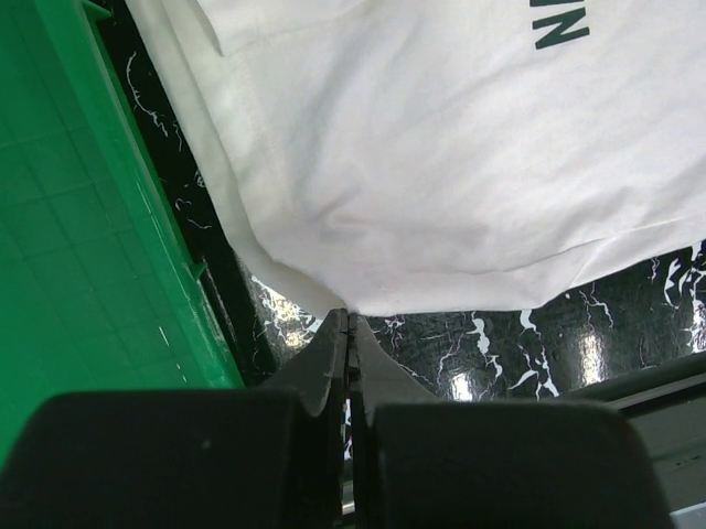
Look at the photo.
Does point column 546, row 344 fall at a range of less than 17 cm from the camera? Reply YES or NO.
NO
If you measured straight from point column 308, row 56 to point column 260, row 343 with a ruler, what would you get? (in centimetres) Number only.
16.7
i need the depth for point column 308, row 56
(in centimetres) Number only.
21.1
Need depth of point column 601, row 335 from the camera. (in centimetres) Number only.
30.4
